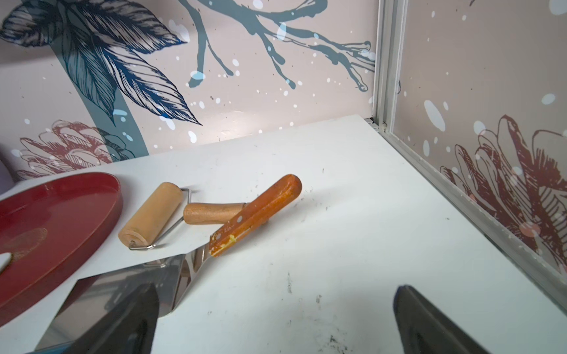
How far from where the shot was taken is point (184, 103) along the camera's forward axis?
1.663 feet

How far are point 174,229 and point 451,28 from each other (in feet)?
1.600

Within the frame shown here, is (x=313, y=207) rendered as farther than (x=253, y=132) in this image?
No

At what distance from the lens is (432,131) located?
39.9 centimetres

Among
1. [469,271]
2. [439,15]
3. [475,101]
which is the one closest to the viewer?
[469,271]

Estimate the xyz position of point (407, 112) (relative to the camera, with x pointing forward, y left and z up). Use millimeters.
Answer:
(464, -263, 127)

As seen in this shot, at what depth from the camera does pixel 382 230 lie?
0.883ft

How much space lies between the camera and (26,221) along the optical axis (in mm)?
393

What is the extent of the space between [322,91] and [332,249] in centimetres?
38.2

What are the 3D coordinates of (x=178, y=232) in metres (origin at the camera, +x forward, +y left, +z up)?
(0.319, 0.149, -0.073)

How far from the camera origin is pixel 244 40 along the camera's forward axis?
18.20 inches

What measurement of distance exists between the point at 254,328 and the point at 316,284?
0.070 metres

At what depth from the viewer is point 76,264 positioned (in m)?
0.290

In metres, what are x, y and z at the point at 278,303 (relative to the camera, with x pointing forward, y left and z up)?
(0.222, 0.004, -0.117)

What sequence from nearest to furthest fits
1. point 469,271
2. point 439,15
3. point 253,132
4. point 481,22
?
1. point 469,271
2. point 481,22
3. point 439,15
4. point 253,132

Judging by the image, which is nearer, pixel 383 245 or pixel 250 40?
pixel 383 245

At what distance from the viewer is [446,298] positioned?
203 mm

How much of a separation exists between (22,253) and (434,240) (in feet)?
1.831

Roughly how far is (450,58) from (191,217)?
0.437 meters

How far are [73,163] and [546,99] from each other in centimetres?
83.5

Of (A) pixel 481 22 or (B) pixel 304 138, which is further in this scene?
(B) pixel 304 138

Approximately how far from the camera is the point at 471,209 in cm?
32.6

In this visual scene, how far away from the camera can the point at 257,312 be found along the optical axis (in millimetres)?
220
